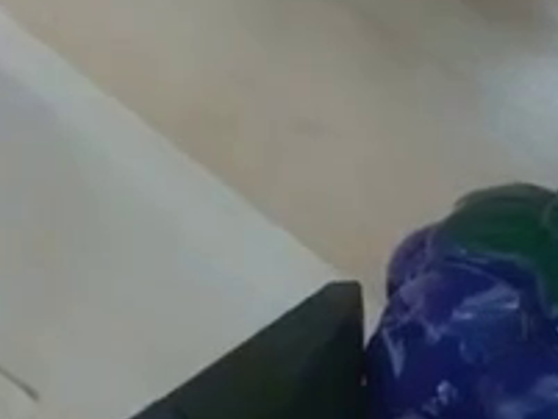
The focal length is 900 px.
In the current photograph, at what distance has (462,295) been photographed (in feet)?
0.297

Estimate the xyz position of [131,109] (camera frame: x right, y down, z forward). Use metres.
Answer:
(-0.022, -0.016, 0.149)

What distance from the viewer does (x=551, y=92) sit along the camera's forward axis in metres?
0.128

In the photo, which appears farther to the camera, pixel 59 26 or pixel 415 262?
pixel 59 26

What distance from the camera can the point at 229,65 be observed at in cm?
14.4

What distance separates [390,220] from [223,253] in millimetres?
26

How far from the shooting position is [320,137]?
0.456 feet

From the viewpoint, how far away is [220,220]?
14.4 cm

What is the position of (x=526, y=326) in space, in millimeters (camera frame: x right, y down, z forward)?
(24, 12, 86)

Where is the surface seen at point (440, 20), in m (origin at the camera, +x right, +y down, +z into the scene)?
(0.024, -0.029, 0.134)

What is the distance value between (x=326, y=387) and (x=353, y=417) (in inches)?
0.44

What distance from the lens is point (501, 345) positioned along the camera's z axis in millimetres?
87

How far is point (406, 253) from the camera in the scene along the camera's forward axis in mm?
104

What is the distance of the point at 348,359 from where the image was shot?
9.3cm

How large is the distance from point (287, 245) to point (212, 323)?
17mm

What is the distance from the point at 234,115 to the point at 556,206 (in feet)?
0.202

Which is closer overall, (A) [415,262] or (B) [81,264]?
(A) [415,262]

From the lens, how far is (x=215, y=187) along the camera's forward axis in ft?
0.473
